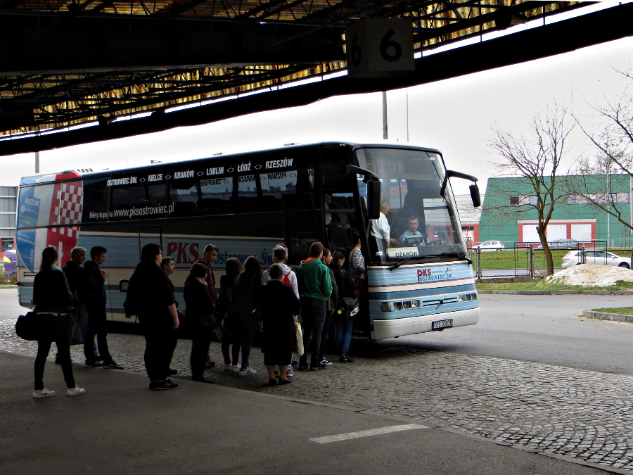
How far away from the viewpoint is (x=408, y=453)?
6.37 meters

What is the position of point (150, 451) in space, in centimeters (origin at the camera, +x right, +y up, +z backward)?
(-140, -180, -663)

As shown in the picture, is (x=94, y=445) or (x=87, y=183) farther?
(x=87, y=183)

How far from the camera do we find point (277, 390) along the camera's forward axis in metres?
9.61

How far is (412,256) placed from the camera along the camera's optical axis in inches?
486

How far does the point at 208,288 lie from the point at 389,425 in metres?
3.72

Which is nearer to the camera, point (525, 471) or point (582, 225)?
point (525, 471)

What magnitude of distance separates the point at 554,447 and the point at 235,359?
559 centimetres

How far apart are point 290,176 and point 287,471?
7.79 meters

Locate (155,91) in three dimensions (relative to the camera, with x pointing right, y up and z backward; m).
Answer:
(-4.69, 4.23, -22.83)

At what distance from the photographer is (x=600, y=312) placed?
59.4 feet

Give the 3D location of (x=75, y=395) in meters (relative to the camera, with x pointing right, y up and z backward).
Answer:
(-2.85, -1.87, -9.30)

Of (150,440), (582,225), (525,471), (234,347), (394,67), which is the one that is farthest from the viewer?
(582,225)

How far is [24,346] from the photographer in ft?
49.0

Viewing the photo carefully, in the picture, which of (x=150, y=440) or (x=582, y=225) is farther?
(x=582, y=225)

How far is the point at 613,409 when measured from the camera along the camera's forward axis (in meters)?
8.00

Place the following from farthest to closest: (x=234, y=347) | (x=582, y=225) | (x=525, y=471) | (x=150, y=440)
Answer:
1. (x=582, y=225)
2. (x=234, y=347)
3. (x=150, y=440)
4. (x=525, y=471)

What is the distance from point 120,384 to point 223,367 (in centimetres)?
196

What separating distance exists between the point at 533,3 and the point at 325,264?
741 centimetres

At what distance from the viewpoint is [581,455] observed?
6.35 meters

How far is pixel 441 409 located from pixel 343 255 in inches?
151

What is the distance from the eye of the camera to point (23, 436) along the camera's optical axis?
7.20 metres

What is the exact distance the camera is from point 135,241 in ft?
53.3
